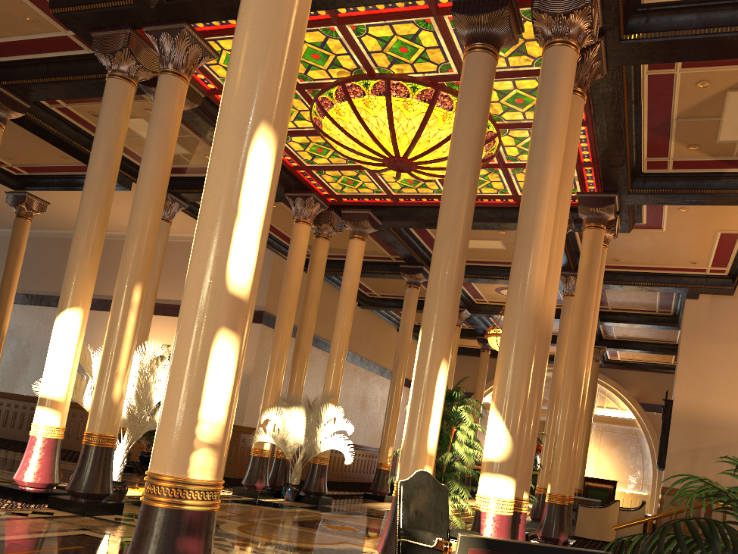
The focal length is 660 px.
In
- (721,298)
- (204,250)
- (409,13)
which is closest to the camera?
(204,250)

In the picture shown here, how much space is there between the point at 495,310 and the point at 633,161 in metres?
10.5

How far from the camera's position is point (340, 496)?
1513 centimetres

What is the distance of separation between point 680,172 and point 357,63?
5297 millimetres

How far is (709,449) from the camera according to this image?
14299 mm

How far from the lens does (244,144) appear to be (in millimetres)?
3456

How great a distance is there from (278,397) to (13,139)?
7.44 meters

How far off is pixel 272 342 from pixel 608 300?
979cm

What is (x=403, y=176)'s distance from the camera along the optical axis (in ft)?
37.2

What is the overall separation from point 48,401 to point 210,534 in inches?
232

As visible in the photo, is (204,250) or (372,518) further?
(372,518)

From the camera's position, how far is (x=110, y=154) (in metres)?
8.95

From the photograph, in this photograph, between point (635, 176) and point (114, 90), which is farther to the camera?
point (635, 176)

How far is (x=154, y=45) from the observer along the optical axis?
8981 mm

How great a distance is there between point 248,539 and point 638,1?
706 centimetres

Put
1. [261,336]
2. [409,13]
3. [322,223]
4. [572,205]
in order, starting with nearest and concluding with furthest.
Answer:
[409,13] < [572,205] < [322,223] < [261,336]

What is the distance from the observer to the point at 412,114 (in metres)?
9.67

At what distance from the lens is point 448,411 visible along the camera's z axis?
263 inches

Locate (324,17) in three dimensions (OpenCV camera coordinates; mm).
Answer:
(-546, -3035, 8605)

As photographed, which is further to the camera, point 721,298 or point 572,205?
point 721,298

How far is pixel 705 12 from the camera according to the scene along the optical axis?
7.14 meters

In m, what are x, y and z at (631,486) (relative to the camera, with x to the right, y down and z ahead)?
(10.53, 8.17, 24.45)

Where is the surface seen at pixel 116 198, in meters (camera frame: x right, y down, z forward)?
(-6.12, -1.80, 17.18)
